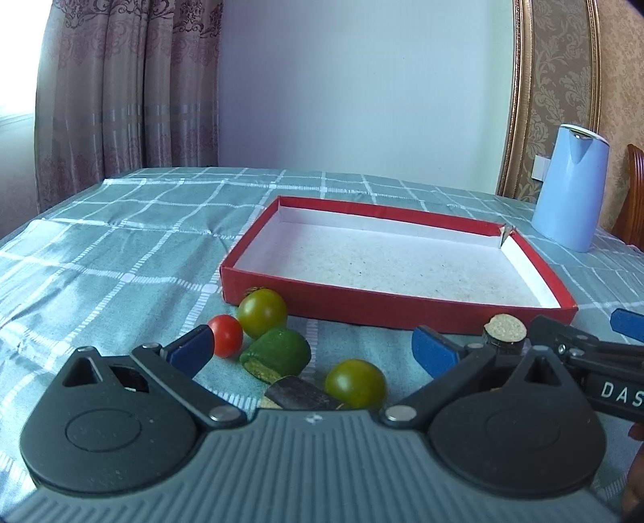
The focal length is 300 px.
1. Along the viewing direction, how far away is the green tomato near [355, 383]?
14.1 cm
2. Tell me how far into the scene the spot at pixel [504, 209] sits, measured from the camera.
56.6 cm
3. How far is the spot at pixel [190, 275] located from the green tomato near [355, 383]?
18.5 cm
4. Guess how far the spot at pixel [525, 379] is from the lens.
6.6 cm
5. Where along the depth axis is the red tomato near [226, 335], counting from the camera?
17.6 cm
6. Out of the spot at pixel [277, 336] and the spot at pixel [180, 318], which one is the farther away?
the spot at pixel [180, 318]
